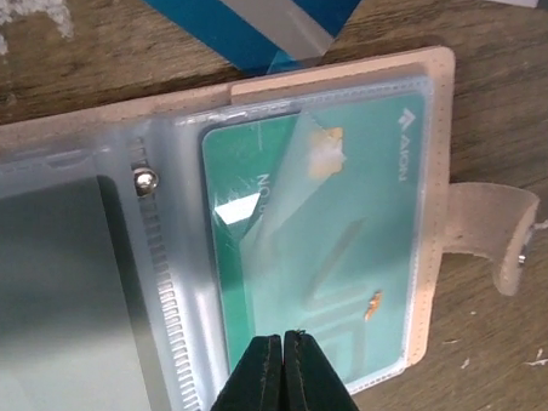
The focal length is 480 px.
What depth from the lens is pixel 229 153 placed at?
9.6 centimetres

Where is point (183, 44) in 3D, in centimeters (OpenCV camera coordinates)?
(-1.7, -3.1, 8.9)

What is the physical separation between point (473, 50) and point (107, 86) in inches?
3.53

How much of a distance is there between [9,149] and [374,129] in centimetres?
7.4

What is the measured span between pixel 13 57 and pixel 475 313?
162mm

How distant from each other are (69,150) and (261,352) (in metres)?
0.05

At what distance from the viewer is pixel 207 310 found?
0.11 meters

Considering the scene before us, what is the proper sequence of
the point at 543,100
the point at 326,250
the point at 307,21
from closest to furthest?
the point at 307,21 < the point at 326,250 < the point at 543,100

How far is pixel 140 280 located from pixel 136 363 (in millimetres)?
21

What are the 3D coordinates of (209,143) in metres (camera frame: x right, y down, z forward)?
(-0.013, -0.012, 0.093)

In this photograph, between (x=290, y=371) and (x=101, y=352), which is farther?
(x=101, y=352)

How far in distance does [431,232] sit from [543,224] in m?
0.06

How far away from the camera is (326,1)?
96 millimetres

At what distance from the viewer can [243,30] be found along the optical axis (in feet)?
0.30

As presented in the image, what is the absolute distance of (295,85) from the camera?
9.9 cm

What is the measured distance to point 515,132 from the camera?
0.14 meters

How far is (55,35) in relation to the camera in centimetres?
8.0

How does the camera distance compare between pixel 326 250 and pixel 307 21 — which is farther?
pixel 326 250

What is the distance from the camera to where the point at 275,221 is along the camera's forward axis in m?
0.11

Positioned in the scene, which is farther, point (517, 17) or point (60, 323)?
point (517, 17)

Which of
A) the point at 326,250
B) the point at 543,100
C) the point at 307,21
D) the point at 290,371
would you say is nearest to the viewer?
the point at 290,371

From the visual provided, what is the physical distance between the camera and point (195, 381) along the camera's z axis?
118 mm

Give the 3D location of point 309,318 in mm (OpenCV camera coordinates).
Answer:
(9, 29, 124)
